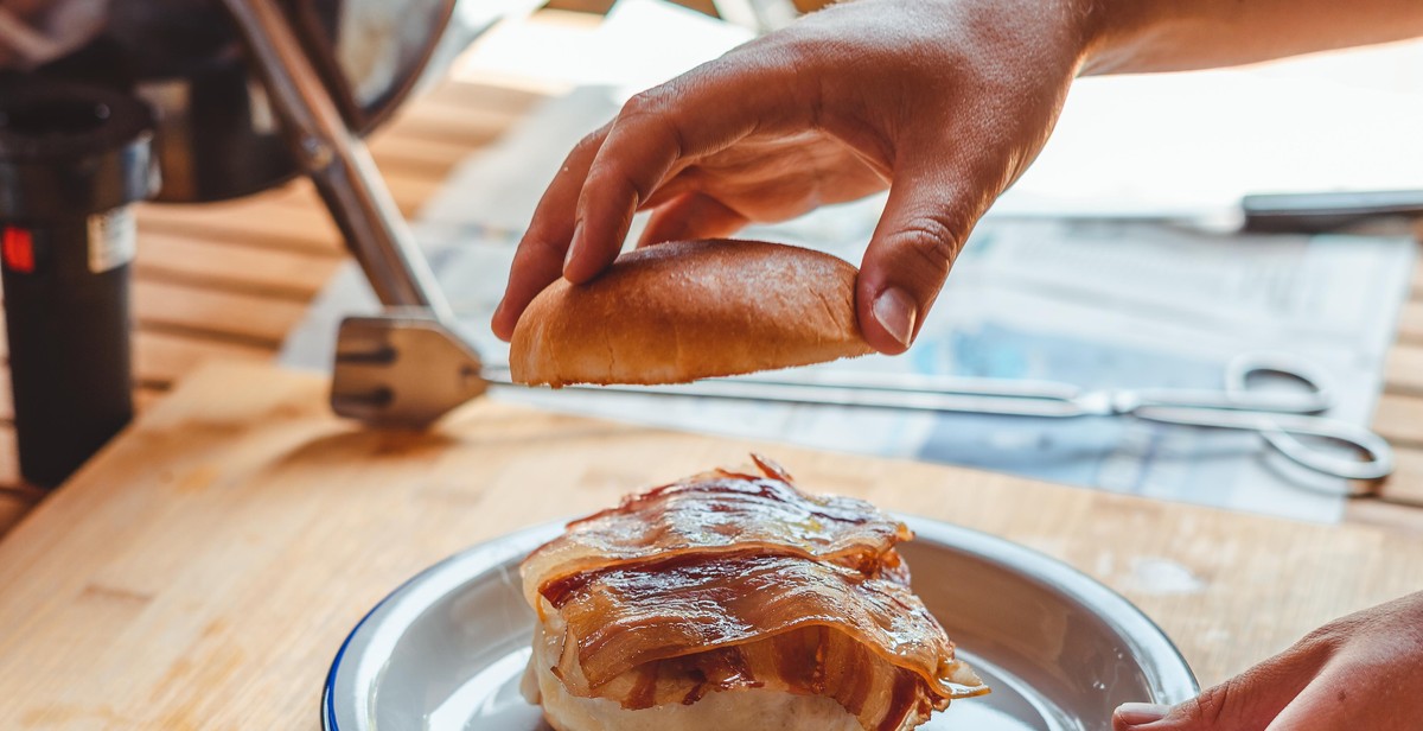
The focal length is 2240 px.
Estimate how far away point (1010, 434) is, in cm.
81.5
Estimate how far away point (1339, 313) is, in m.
0.911
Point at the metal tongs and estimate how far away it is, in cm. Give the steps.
Pixel: (1074, 402)
Endpoints: (484, 374), (1388, 445)
Apparent span = sqrt((1388 - 484)^2 + (445 - 374)^2) = 907 px
True span ≈ 33.1 cm
Depth = focal length * true span / apparent span = 2240 * 33.1 / 907 = 81.7 cm
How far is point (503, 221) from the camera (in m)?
0.982
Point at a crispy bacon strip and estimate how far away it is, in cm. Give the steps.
Pixel: (720, 529)
Endpoints: (524, 560), (903, 523)
Apparent span = sqrt((903 - 524)^2 + (560 - 523)^2) = 381 px
True span ≈ 10.3 cm
Depth = focal length * true span / apparent span = 2240 * 10.3 / 381 = 60.6 cm
